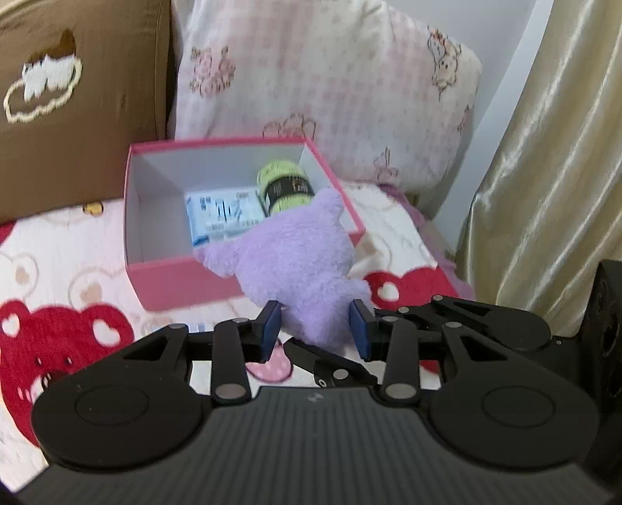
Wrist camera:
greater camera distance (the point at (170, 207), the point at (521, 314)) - The point at (170, 207).
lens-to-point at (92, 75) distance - 25.4 centimeters.
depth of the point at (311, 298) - 15.9 centimeters.
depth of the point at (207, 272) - 29.4 centimeters.
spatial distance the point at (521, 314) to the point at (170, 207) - 46.4 centimeters.
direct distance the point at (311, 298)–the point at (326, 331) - 2.1 centimeters.
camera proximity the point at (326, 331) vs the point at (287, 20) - The point at (326, 331).
